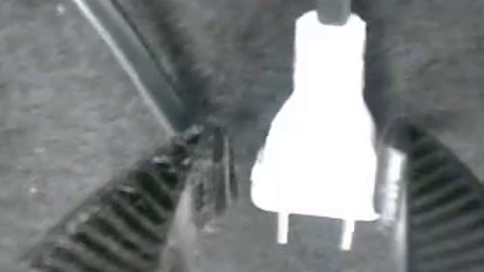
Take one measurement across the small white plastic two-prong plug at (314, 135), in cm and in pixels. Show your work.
True span ≈ 3.6 cm
Opposite edges: (314, 11), (314, 215)
Span in the image = 215 - 11 = 204 px
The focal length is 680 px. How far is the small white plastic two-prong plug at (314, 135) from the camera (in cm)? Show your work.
Distance = focal length * true span / span in the image = 680 * 3.6 / 204 = 12.0 cm
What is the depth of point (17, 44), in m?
0.12
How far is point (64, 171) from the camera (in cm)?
13.2
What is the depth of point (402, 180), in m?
0.11
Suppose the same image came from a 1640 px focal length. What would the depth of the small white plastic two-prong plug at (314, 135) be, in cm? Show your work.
Distance = focal length * true span / span in the image = 1640 * 3.6 / 204 = 28.9 cm
